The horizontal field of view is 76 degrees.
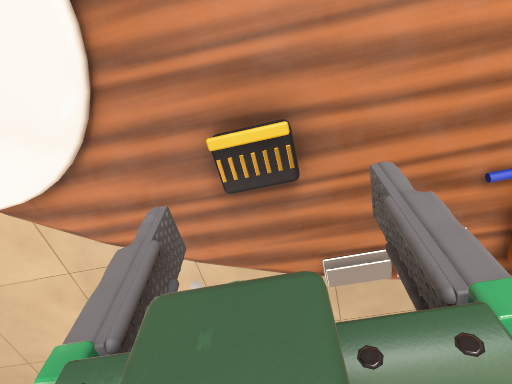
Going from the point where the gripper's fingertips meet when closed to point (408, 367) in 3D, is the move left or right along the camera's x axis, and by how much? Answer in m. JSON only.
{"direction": "right", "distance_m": 0.020}

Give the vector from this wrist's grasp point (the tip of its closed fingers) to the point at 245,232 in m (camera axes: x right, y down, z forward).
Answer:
(-0.021, 0.046, 0.281)

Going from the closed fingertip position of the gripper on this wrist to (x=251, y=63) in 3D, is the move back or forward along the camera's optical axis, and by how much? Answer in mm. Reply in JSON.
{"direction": "forward", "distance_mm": 172}

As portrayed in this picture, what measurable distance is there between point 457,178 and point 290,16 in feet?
0.889

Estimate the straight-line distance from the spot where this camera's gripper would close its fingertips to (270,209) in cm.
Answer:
26.2

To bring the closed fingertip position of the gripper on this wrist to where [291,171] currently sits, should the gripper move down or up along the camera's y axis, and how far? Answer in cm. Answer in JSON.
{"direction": "up", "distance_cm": 3.1}

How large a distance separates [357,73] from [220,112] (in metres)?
0.148

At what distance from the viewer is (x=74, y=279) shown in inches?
60.91

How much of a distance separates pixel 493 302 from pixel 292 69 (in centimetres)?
29.9

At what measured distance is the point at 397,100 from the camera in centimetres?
34.6

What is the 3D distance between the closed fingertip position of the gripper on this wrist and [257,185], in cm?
21.2

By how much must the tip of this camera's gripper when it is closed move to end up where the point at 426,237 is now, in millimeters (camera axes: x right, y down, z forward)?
(45, 5, -59)

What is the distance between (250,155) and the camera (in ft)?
1.151

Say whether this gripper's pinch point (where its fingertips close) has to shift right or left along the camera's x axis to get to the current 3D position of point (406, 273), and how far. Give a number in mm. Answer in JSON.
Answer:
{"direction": "right", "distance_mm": 47}

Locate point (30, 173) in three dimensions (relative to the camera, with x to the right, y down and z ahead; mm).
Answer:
(-261, -21, 378)

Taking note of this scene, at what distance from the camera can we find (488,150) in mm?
374

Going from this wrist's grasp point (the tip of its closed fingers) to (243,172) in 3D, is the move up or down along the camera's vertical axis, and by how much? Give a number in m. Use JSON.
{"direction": "up", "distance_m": 0.030}

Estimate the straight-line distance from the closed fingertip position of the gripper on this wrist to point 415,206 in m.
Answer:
0.067

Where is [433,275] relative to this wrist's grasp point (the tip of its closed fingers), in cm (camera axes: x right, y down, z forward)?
(4.1, 1.4, -7.0)

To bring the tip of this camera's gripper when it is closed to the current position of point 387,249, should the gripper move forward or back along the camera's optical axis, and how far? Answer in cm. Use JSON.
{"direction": "back", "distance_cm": 2.7}
